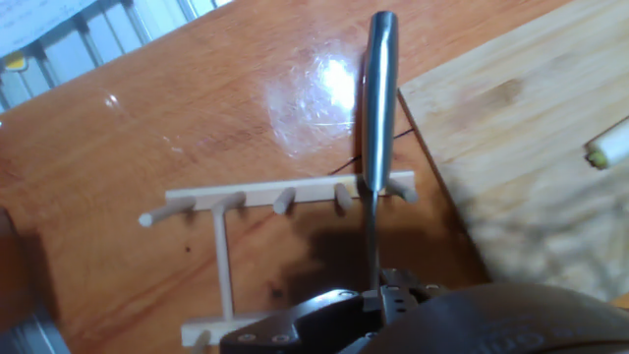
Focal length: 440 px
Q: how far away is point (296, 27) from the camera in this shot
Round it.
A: 15 in.
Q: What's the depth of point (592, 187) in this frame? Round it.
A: 15 in.
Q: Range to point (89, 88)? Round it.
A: 15 in.
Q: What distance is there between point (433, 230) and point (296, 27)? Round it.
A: 8 in.
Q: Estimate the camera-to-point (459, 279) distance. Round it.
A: 16 in.
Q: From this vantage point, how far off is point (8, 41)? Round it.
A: 15 in.
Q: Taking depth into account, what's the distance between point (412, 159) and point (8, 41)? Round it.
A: 14 in.
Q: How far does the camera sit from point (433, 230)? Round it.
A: 16 in.
